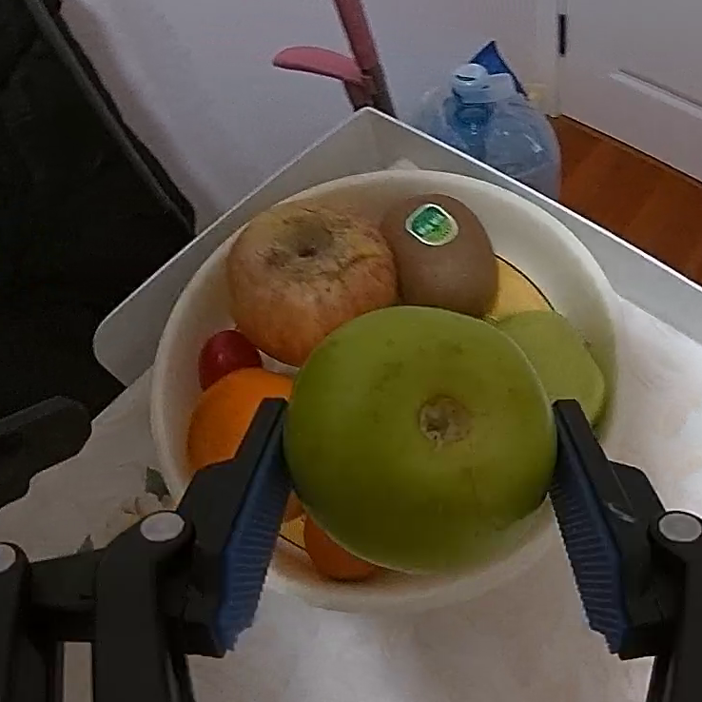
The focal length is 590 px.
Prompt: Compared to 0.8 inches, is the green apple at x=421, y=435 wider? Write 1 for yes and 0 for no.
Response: 1

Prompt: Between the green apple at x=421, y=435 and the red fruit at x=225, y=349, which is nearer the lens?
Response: The green apple.

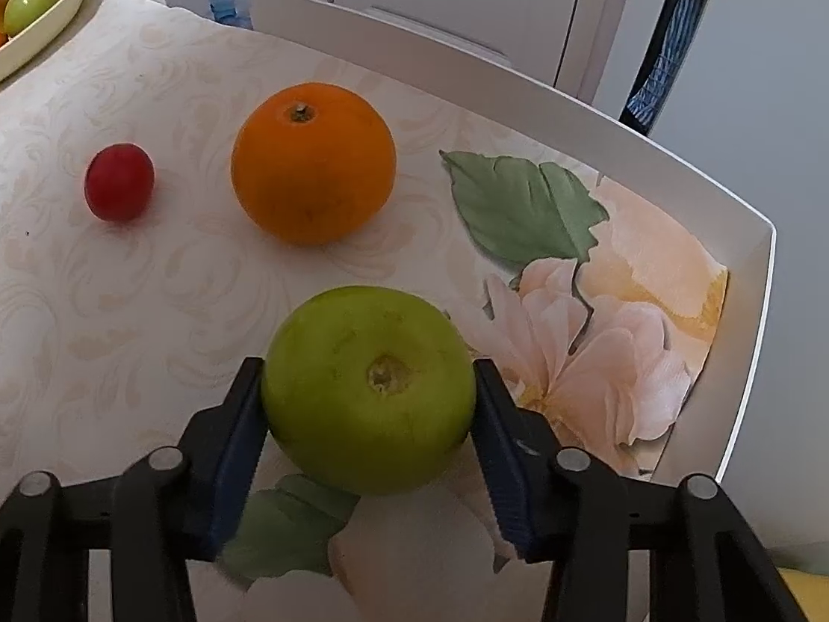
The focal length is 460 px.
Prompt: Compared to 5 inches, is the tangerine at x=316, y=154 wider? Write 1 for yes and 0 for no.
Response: 0

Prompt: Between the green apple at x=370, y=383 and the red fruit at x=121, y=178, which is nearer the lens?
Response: The green apple.

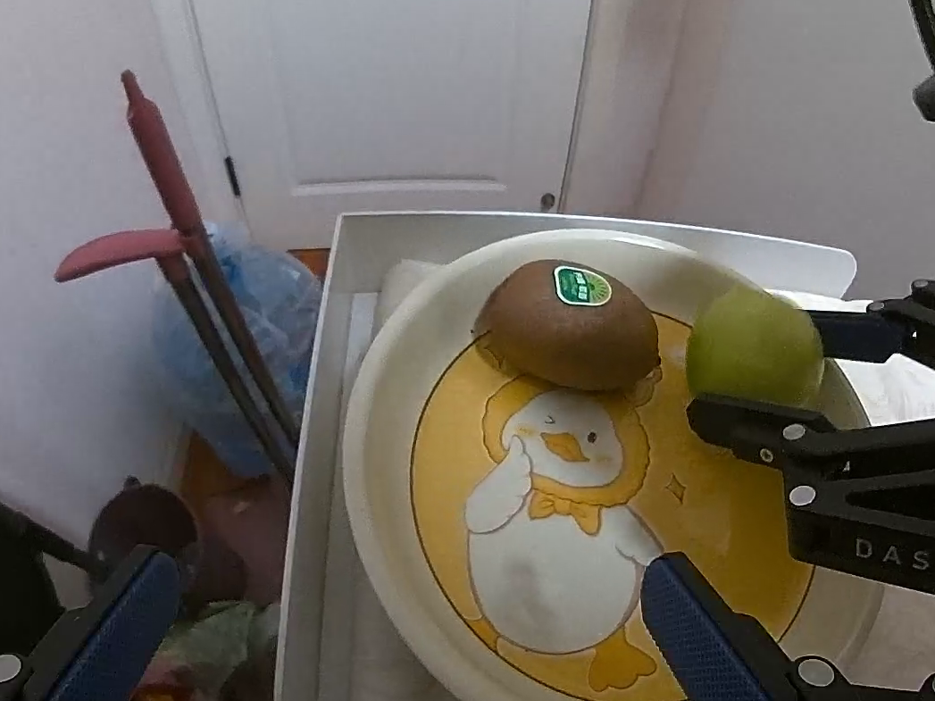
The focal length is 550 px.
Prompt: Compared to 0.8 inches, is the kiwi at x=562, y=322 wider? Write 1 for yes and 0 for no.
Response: 1

